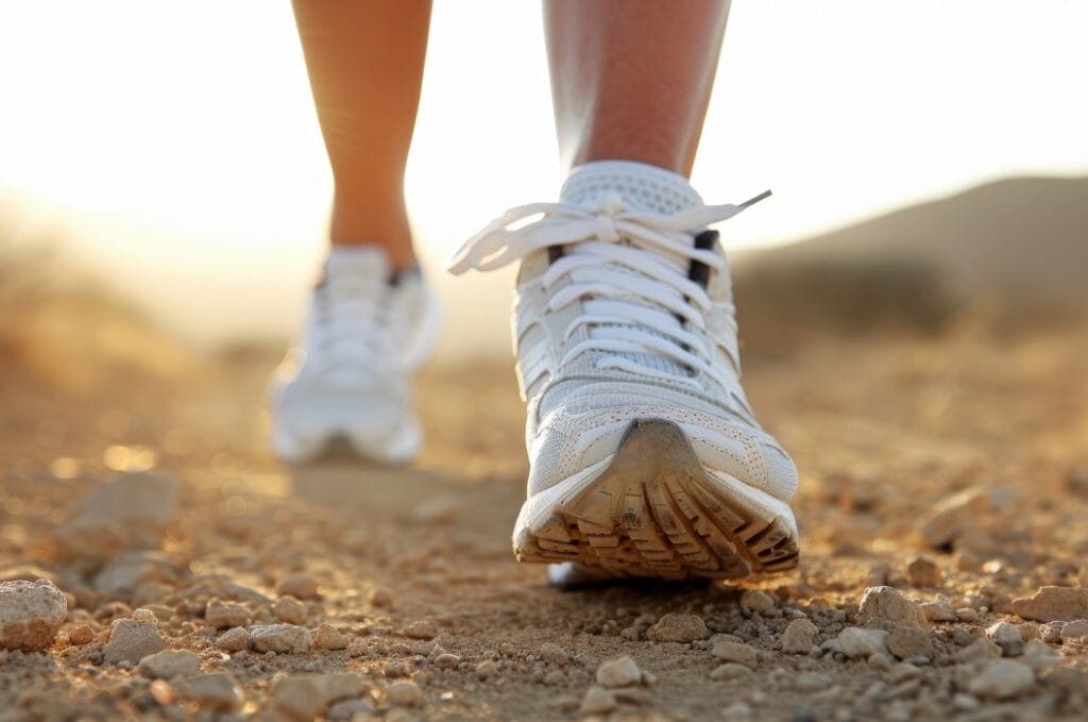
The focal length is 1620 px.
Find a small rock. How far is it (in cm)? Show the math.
Position in the image: (120, 517)
Endpoints: (61, 547), (176, 489)
Size in the image = sqrt((176 - 61)^2 + (547 - 489)^2) = 129 px
True size: about 6.1 cm
Distance = focal length * true size / size in the image = 1620 * 6.1 / 129 = 76.6 cm
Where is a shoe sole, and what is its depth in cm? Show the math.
Position in the image: (658, 515)
Endpoints: (523, 508), (795, 524)
Size in the image = sqrt((795 - 523)^2 + (524 - 508)^2) = 272 px
True size: about 9.4 cm
Distance = focal length * true size / size in the image = 1620 * 9.4 / 272 = 56.0 cm
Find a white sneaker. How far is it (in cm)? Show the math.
Position in the image: (638, 384)
Endpoints: (579, 168), (686, 576)
Size in the image = sqrt((686 - 579)^2 + (576 - 168)^2) = 422 px
True size: about 15.9 cm
Distance = focal length * true size / size in the image = 1620 * 15.9 / 422 = 61.0 cm
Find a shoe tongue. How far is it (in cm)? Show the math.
Position in the image: (642, 199)
Endpoints: (621, 161), (664, 371)
Size in the image = sqrt((664 - 621)^2 + (371 - 161)^2) = 214 px
True size: about 8.8 cm
Distance = focal length * true size / size in the image = 1620 * 8.8 / 214 = 66.6 cm
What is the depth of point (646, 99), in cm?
66.7
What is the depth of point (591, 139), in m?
0.68
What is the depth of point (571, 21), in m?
0.69
